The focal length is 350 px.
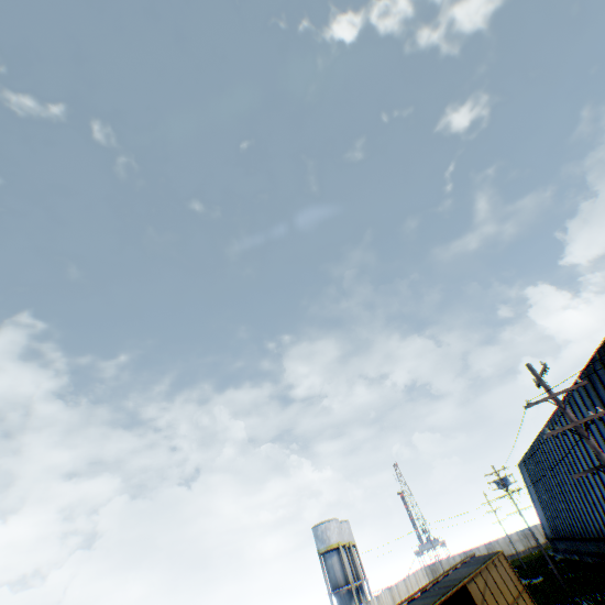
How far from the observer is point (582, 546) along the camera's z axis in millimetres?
35312

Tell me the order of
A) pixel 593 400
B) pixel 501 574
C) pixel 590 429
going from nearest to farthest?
pixel 501 574 → pixel 593 400 → pixel 590 429

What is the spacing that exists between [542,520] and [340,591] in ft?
97.5

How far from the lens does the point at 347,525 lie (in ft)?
178

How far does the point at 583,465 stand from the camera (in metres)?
28.9

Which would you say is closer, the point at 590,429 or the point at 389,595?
the point at 590,429

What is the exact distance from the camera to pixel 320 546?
48235mm

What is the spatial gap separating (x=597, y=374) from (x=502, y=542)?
6001 centimetres

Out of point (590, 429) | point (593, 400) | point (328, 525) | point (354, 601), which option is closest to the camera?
point (593, 400)

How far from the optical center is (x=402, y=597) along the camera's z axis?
40.4m

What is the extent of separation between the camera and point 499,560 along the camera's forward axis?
17.6m

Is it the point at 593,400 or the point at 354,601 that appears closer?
the point at 593,400

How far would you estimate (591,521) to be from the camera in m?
30.4

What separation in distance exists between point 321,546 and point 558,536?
29633 mm

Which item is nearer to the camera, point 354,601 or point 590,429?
point 590,429

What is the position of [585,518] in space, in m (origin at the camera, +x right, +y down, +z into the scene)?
(25.72, 19.62, 31.68)

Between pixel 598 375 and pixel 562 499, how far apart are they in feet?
77.7

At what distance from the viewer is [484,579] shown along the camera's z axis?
1580 cm

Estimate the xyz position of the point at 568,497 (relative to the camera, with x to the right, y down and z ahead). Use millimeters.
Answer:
(26640, 19567, 35009)

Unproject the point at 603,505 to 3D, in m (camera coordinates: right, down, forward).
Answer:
(23.41, 15.79, 27.16)

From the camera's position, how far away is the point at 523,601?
16.5m

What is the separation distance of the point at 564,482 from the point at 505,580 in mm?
24478

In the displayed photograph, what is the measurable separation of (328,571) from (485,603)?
1571 inches
